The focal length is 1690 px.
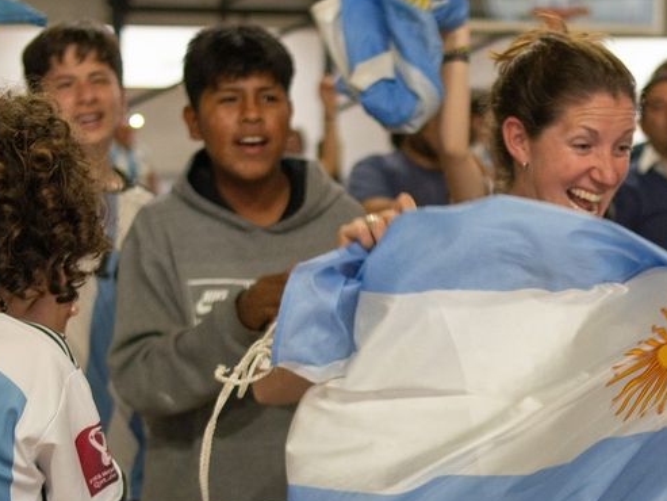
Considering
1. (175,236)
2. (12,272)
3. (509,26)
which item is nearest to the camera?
(12,272)

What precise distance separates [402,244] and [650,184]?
7.67 ft

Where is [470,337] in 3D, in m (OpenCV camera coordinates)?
(0.17, 0.11, 2.11)

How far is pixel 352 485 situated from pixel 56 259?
438mm

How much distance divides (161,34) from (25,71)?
8.84m

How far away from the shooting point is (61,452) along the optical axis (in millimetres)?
1964

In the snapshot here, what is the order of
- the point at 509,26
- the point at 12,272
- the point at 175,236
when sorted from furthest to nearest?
the point at 509,26 > the point at 175,236 > the point at 12,272

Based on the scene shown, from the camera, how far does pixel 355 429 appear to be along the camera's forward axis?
6.84 feet

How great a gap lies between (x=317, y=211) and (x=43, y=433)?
3.10 feet

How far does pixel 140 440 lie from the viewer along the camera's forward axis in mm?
3085

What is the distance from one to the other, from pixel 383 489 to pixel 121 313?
0.83 metres

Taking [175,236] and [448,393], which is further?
[175,236]

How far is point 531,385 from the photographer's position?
6.84ft

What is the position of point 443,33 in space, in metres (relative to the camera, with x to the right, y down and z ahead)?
(0.21, -0.42, 3.27)

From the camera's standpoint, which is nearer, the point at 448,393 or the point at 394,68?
the point at 448,393

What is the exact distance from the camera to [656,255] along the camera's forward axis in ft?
6.93

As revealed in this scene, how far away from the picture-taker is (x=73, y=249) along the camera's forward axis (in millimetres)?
2067

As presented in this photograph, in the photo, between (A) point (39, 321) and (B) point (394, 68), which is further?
(B) point (394, 68)

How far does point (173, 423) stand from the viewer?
274 cm

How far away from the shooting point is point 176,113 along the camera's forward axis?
38.4ft

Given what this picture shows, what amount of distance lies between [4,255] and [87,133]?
3.66 feet

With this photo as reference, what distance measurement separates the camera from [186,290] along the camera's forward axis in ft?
8.92

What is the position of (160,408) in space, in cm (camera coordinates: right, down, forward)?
(-26, 24, 265)
